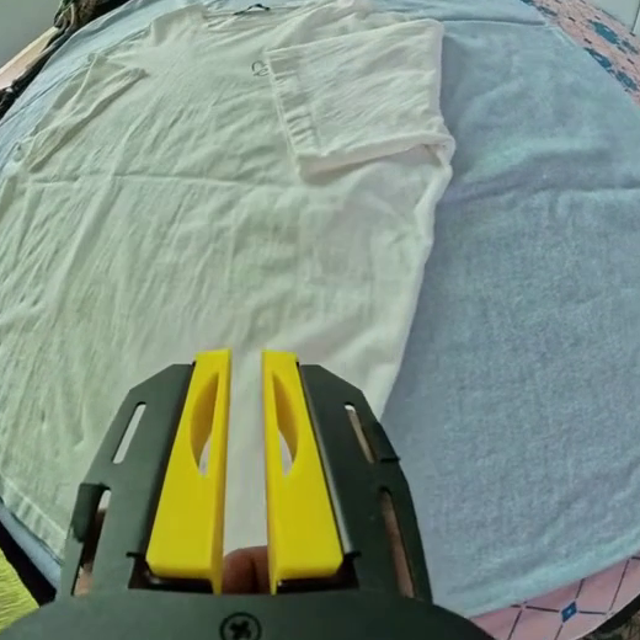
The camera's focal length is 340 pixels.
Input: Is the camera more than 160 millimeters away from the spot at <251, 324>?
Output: Yes.
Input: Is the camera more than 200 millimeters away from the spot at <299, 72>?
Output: Yes.
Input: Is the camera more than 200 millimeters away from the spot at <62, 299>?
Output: Yes.
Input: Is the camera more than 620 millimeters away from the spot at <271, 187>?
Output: No.
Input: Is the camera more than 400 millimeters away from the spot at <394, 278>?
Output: No.
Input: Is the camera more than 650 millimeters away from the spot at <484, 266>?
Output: No.
